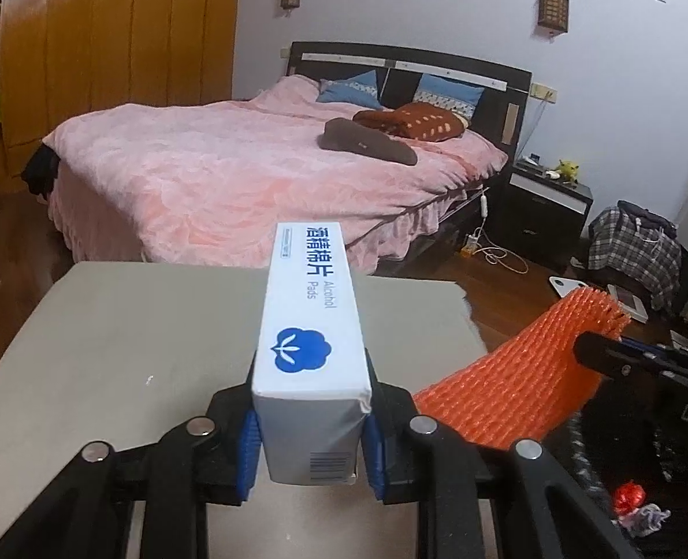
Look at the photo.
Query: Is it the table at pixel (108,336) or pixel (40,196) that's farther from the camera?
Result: pixel (40,196)
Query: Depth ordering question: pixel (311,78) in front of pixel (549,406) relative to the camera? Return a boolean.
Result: false
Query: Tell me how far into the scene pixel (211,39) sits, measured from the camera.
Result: 2.64 m
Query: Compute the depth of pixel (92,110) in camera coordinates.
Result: 2.09 m
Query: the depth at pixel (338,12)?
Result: 2.19 m
